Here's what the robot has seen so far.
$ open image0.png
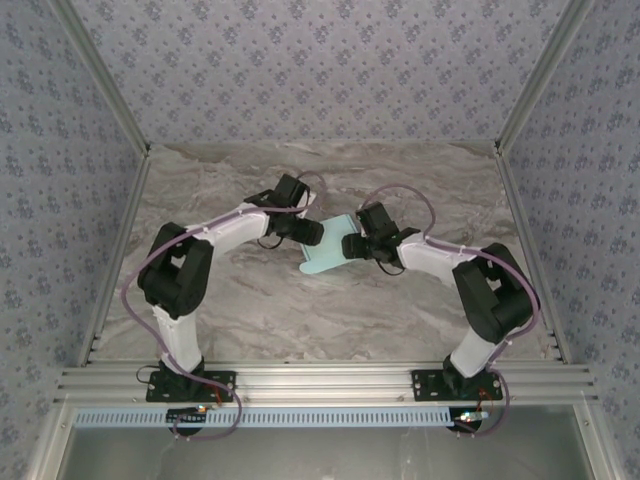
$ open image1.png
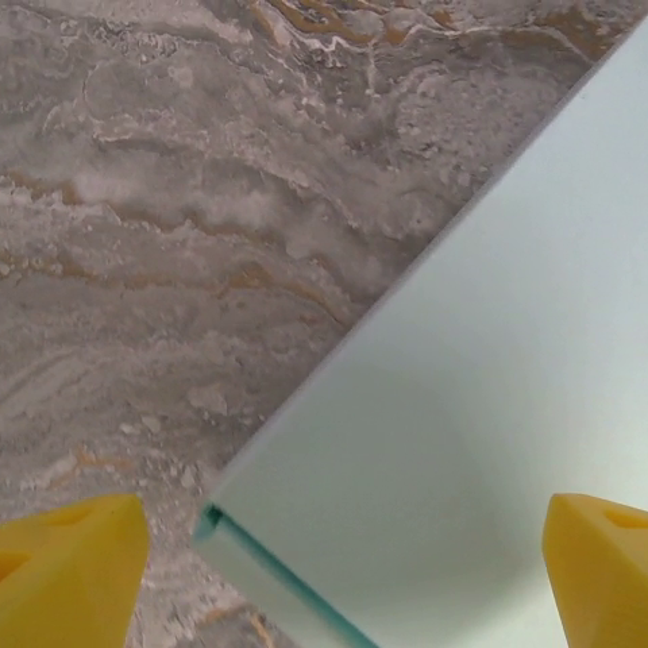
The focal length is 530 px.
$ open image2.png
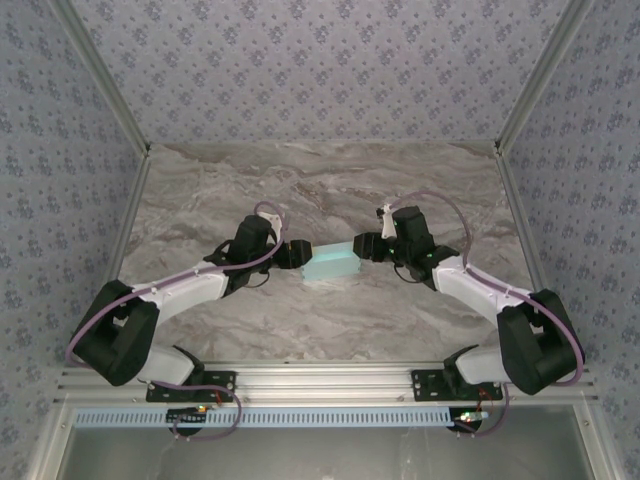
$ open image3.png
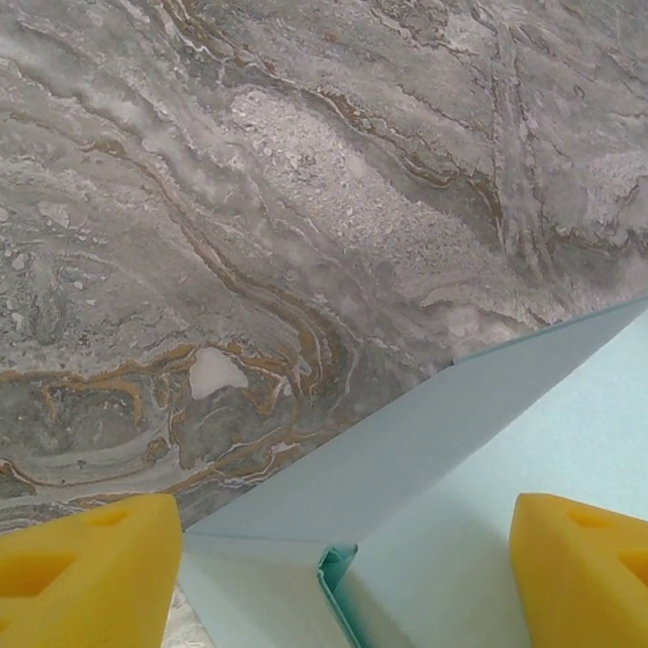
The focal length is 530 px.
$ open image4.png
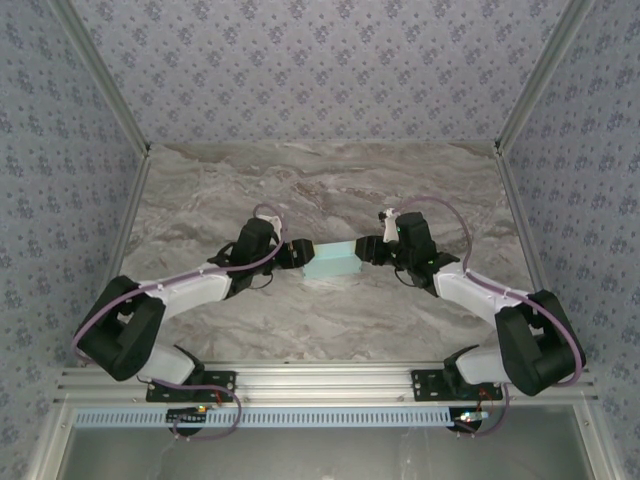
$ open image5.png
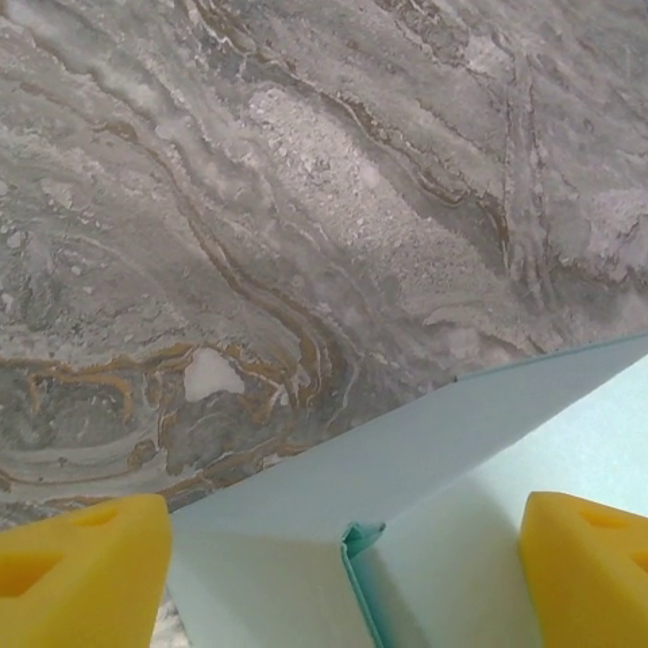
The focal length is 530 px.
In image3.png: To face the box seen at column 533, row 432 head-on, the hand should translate 0.04 m right and 0.00 m up.
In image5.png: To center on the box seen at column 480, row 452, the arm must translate right.
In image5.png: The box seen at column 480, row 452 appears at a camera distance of 0.11 m.
